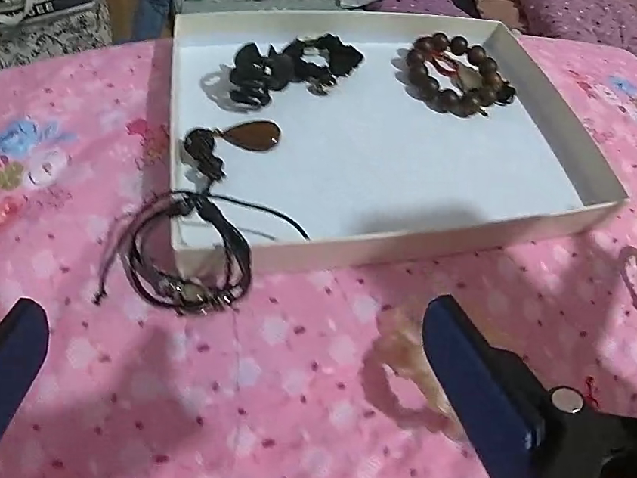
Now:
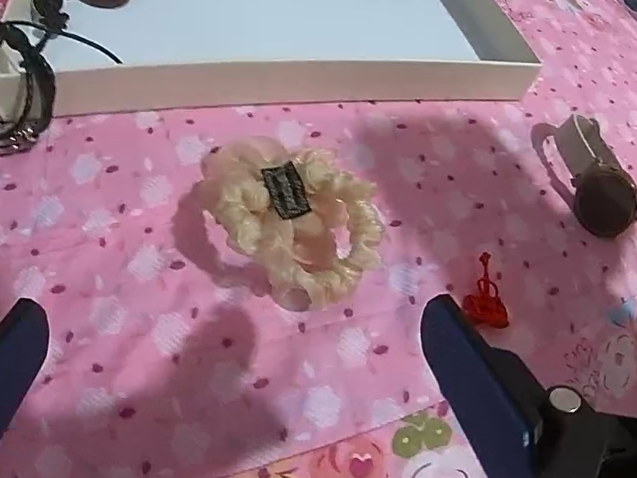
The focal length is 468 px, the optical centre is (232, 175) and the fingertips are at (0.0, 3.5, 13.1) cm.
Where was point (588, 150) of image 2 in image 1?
out of view
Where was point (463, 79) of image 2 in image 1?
[568, 220]
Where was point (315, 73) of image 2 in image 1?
[464, 234]
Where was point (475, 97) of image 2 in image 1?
[575, 231]
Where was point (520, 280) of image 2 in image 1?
[611, 392]
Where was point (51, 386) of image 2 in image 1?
out of view
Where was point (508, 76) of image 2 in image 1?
[602, 211]
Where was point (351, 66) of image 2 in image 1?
[489, 227]
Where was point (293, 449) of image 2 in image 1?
out of view
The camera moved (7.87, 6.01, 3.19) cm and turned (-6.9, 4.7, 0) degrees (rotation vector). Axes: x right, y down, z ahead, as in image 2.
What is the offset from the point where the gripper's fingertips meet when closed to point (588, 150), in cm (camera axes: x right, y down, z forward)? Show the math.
Match in image 1: out of view, so can't triangulate
Depth by eye ≈ 22.9 cm
Right of the camera ≈ 22.2 cm
Down from the camera ≈ -1.5 cm
Offset = (right, down, depth) - fingertips = (22.2, -1.5, 22.9) - (0.0, 3.5, 13.1) = (22.2, -5.0, 9.8) cm
Would the fingertips close on that exact spot? no
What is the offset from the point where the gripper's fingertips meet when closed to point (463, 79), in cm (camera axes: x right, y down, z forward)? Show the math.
Match in image 1: (568, 220)
Lens distortion: too large to triangulate
Depth by eye ≈ 26.6 cm
Right of the camera ≈ 14.6 cm
Down from the camera ≈ -6.1 cm
Offset = (right, down, depth) - fingertips = (14.6, -6.1, 26.6) - (0.0, 3.5, 13.1) = (14.6, -9.6, 13.5) cm
Would the fingertips close on that exact spot? no
